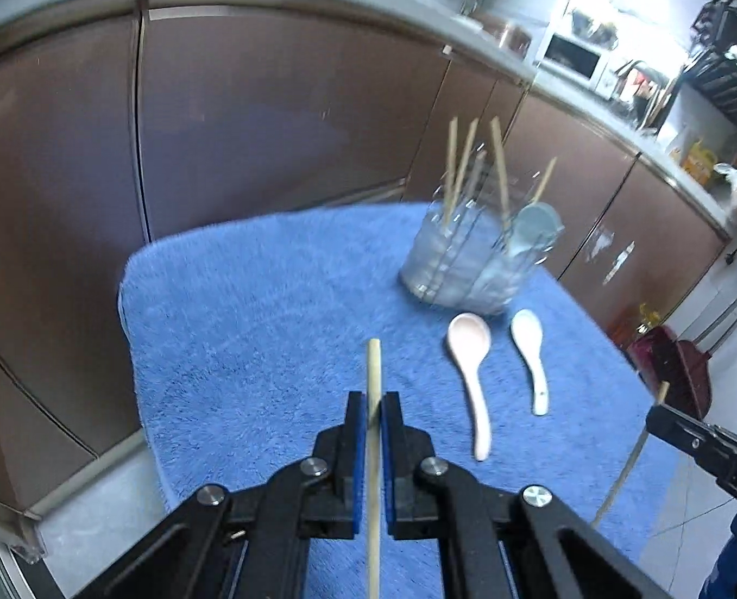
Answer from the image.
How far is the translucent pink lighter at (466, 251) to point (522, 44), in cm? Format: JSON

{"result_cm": null}

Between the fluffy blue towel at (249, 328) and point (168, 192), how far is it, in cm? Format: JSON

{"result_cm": 19.4}

